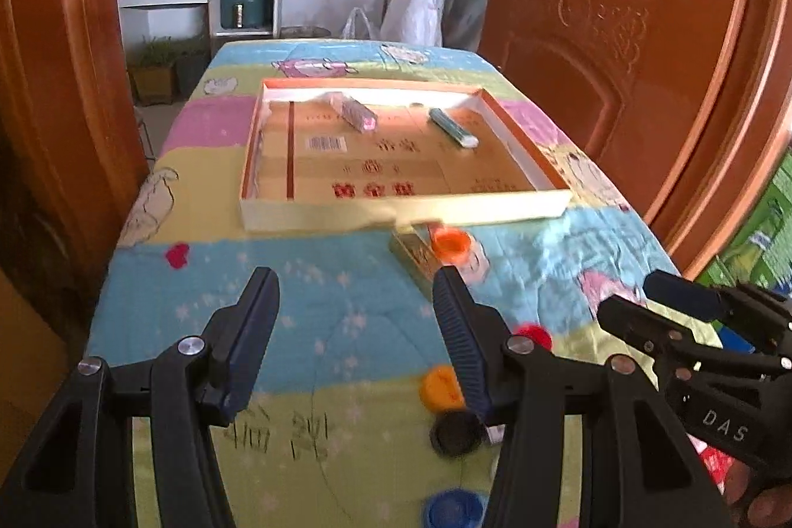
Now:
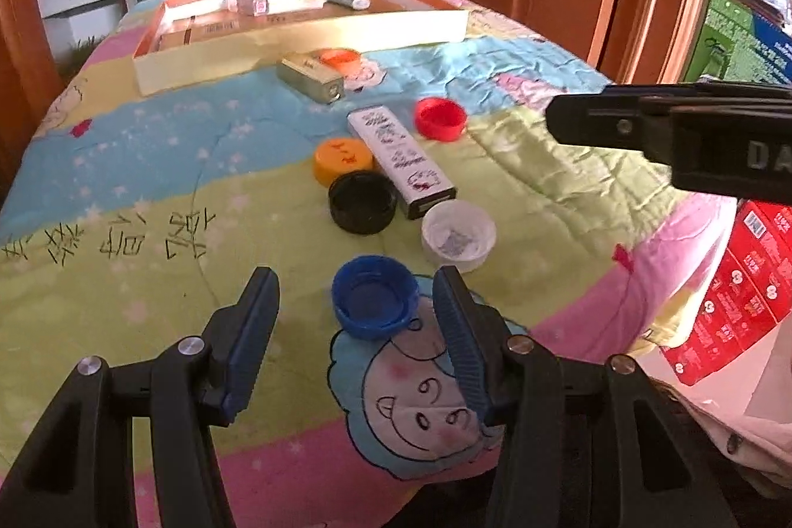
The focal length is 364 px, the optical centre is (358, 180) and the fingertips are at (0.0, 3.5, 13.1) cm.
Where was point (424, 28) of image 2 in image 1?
[531, 207]
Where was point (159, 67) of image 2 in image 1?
[268, 213]
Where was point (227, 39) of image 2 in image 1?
[341, 200]
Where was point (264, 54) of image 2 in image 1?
[376, 219]
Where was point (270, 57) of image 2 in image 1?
[382, 222]
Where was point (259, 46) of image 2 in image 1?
[372, 214]
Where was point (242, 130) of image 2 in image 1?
[355, 323]
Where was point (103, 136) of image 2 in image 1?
[205, 282]
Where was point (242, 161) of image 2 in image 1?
[356, 367]
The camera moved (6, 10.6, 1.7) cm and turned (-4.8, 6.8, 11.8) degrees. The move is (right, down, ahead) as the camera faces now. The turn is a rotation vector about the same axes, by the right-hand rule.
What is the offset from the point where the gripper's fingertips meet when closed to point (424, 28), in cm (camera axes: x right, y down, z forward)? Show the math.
In image 1: (531, 207)
Lens distortion: too large to triangulate
Depth by eye ≈ 30.3 cm
Right of the camera ≈ 5.9 cm
Down from the camera ≈ -13.8 cm
From the fingertips = (right, down, depth) − fingertips = (5.9, -13.8, 30.3) − (0.0, 3.5, 13.1) = (5.9, -17.3, 17.2) cm
Between the fingers? no
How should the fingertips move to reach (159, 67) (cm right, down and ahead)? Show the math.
In image 1: (268, 213)
Lens distortion: too large to triangulate
Depth by eye ≈ 23.8 cm
Right of the camera ≈ -15.3 cm
Down from the camera ≈ -8.7 cm
From the fingertips = (right, down, depth) − fingertips = (-15.3, -8.7, 23.8) − (0.0, 3.5, 13.1) = (-15.3, -12.2, 10.7) cm
Between the fingers? no
